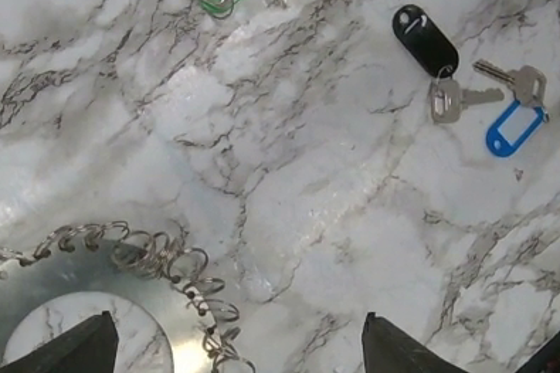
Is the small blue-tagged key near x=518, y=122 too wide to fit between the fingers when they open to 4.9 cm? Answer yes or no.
no

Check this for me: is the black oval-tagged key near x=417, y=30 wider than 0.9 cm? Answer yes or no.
yes

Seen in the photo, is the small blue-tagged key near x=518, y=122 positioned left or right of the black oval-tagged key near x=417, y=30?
right

